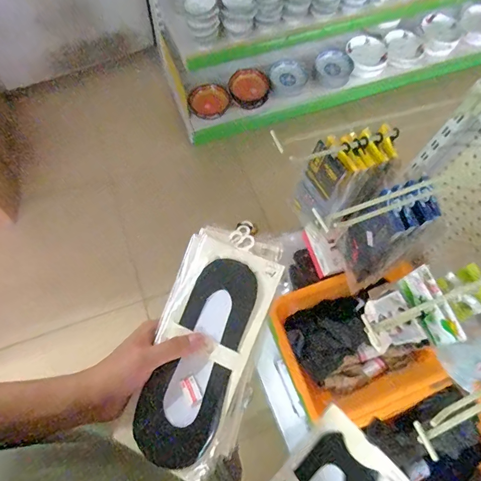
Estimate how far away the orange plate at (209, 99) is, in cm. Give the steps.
Opposite edges: (187, 100), (231, 100)
Physical size ≈ 19.5 cm
Size in pixels = 231 - 187 = 44 px
Focal length ≈ 360 px
Depth = focal length * physical size / size in pixels = 360 * 19.5 / 44 = 159.5 cm
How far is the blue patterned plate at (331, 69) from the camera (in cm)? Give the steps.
Opposite edges: (314, 68), (353, 68)
Physical size ≈ 18.3 cm
Size in pixels = 353 - 314 = 39 px
Depth = focal length * physical size / size in pixels = 360 * 18.3 / 39 = 168.9 cm
